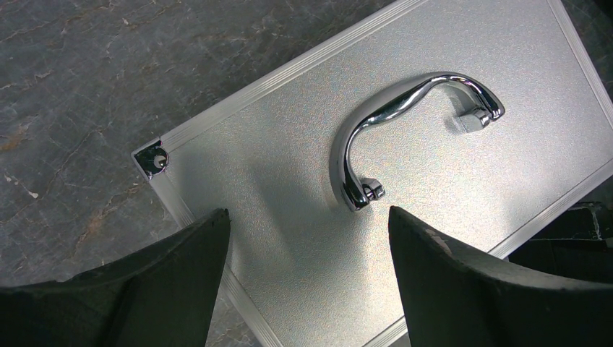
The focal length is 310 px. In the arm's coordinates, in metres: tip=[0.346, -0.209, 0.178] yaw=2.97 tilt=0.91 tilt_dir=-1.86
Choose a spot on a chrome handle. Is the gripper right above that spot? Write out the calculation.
Chrome handle: pixel (358, 191)
Where the gripper would land: (305, 211)
Offset right in the image ≈ 0.026 m
Offset up in the image ≈ 0.011 m
Image right, in the arm's axes = (cos(yaw), sin(yaw)) = (cos(2.97), sin(2.97)) = (-0.985, 0.171)
Image up, in the arm's axes = (-sin(yaw), cos(yaw)) = (-0.171, -0.985)
Move = offset right · image right + offset up · image up = 0.026 · (-0.985, 0.171) + 0.011 · (-0.171, -0.985) = (-0.027, -0.006) m
Goal = tip + move = (0.346, -0.209) + (-0.027, -0.006) = (0.319, -0.215) m
Length of the move = √((-0.027)² + (-0.006)²) = 0.028 m
Lined up (within 0.02 m)? 0.028 ≥ 0.02, so no
